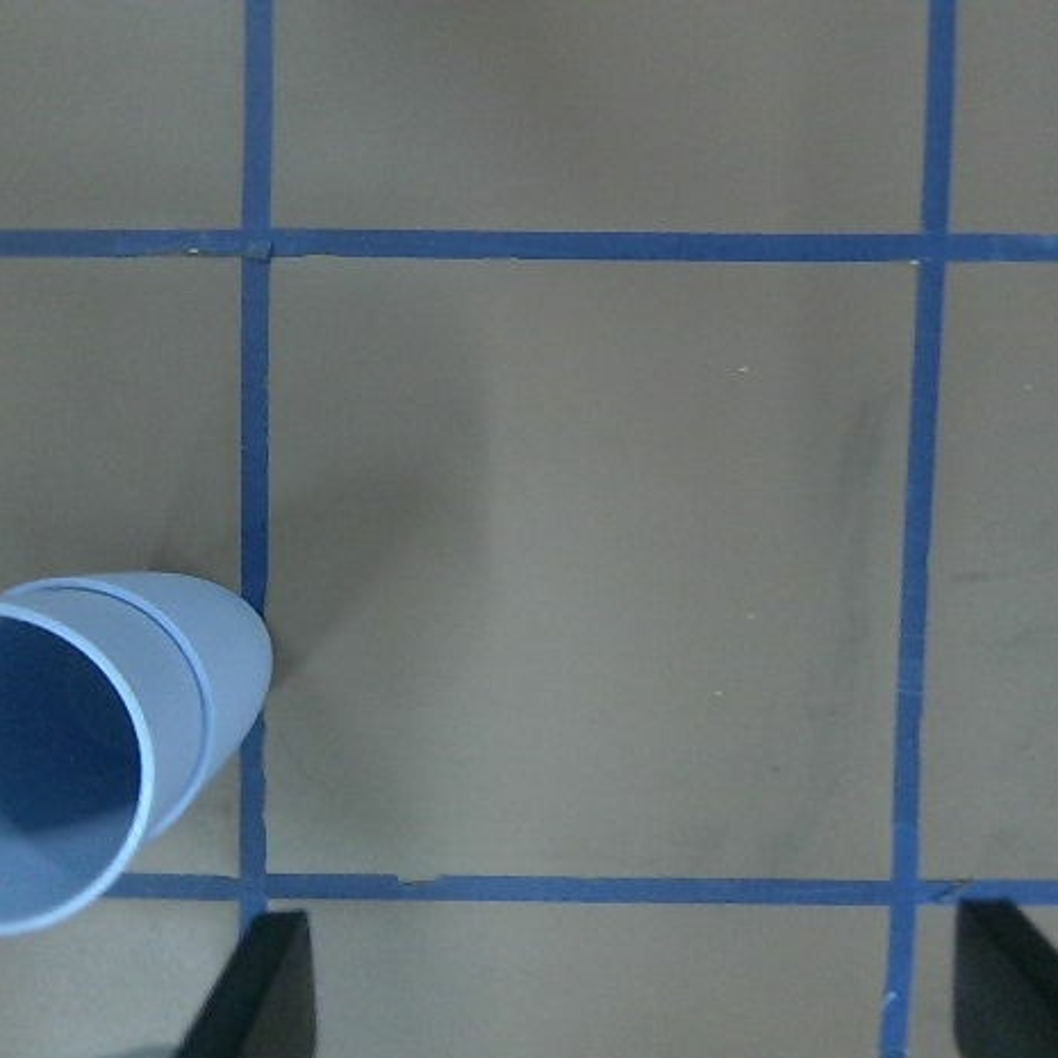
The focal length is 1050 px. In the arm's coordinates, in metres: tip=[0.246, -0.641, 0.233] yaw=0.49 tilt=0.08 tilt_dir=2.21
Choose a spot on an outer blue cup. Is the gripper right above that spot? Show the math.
Outer blue cup: at (14, 738)
Going straight down, the gripper lands at: (592, 695)
Error right in the picture ~ -0.178 m
Error up in the picture ~ 0.001 m
Picture right, in the arm's axes = (cos(yaw), sin(yaw)) = (cos(0.49), sin(0.49)) = (0.882, 0.471)
Picture up, in the arm's axes = (-sin(yaw), cos(yaw)) = (-0.471, 0.882)
Move = error right * picture right + error up * picture up = -0.178 * (0.882, 0.471) + 0.001 * (-0.471, 0.882) = (-0.157, -0.083) m
New position = tip + move = (0.246, -0.641) + (-0.157, -0.083) = (0.089, -0.724) m
Distance to move = sqrt((-0.157)**2 + (-0.083)**2) = 0.178 m
Lined up (within 0.02 m)? 0.178 >= 0.02, so no
